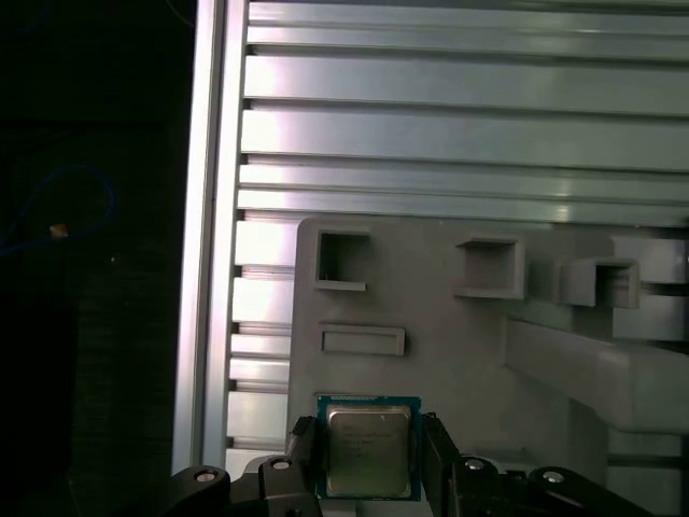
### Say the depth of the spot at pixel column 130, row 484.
Looking through the camera, the spot at pixel column 130, row 484 is about 1140 millimetres away.

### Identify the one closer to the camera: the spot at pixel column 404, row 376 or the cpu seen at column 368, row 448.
Weighing the spot at pixel column 404, row 376 against the cpu seen at column 368, row 448 for camera distance, the nearer is the cpu seen at column 368, row 448.

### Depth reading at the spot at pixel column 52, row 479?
The camera sees the spot at pixel column 52, row 479 at a depth of 1113 millimetres.

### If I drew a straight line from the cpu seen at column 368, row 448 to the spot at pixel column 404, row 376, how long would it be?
The real-world distance between the cpu seen at column 368, row 448 and the spot at pixel column 404, row 376 is approximately 148 millimetres.

